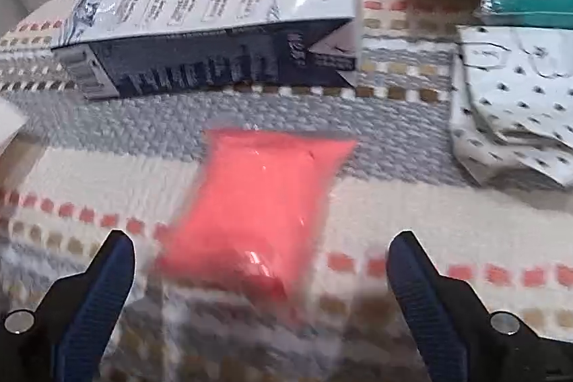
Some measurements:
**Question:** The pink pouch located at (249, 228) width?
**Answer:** ~3.9 centimeters

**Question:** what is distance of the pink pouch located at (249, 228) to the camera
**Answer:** ~11.4 centimeters

